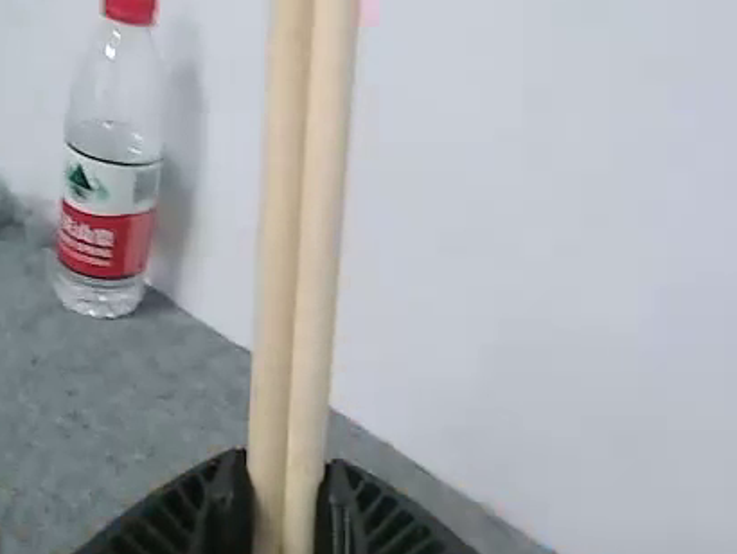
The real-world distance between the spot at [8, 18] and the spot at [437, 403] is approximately 0.42 metres.
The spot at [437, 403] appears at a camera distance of 0.52 metres.
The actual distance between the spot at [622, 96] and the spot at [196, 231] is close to 0.30 metres.
